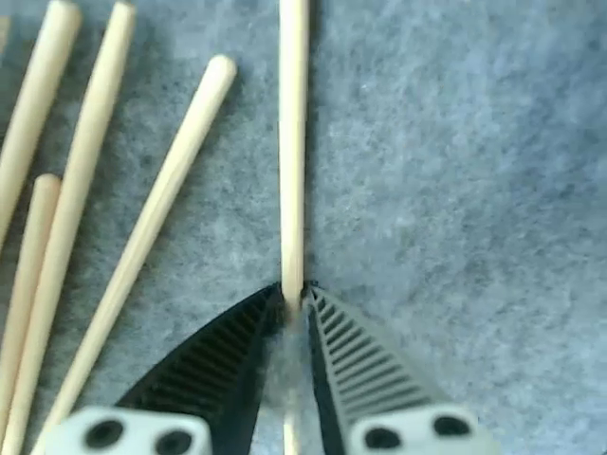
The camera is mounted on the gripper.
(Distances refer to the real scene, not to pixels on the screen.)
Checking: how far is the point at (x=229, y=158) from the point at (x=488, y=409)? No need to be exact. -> Approximately 115 millimetres.
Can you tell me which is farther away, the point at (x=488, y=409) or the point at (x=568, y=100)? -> The point at (x=488, y=409).
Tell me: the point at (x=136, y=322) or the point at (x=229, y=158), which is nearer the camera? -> The point at (x=229, y=158).
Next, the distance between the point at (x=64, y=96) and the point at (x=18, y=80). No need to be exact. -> Approximately 10 millimetres.
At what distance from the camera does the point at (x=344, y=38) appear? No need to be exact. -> Approximately 88 millimetres.
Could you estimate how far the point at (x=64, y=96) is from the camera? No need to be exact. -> Approximately 94 millimetres.
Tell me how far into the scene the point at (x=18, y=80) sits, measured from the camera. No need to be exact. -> Approximately 92 millimetres.
